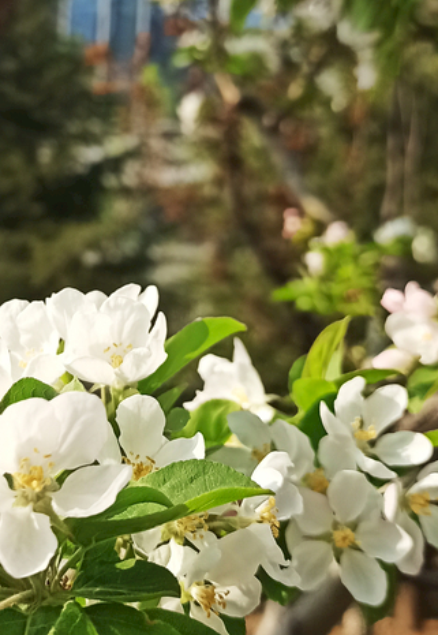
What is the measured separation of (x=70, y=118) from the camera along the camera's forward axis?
3.62 meters

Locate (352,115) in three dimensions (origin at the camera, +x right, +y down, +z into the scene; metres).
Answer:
(0.39, -0.59, 2.63)

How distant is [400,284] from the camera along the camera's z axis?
52.9 inches

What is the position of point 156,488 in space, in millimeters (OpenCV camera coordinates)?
(-24, 64, 315)

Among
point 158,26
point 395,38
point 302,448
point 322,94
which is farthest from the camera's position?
point 158,26

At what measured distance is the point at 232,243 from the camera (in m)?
3.15

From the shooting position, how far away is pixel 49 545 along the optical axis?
28 centimetres

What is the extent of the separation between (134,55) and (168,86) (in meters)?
0.22

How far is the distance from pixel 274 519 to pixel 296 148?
93.4 inches

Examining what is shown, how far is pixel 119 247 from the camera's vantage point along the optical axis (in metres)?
3.34

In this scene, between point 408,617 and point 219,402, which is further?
point 408,617

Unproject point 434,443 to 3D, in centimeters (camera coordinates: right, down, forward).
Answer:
(13, 8, 52)

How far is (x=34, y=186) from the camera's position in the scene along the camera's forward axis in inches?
133

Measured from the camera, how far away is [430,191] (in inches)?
122

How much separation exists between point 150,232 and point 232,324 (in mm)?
3030

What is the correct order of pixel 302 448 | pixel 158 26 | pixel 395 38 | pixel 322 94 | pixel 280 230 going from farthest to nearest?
pixel 158 26, pixel 280 230, pixel 322 94, pixel 395 38, pixel 302 448

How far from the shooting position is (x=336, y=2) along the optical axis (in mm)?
1451

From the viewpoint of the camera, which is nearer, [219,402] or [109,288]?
[219,402]

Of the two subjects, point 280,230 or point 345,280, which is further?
point 280,230

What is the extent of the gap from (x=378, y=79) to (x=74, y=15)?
2970 mm

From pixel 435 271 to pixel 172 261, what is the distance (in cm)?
135

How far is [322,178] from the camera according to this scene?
10.1ft

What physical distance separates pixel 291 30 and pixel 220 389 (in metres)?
1.60
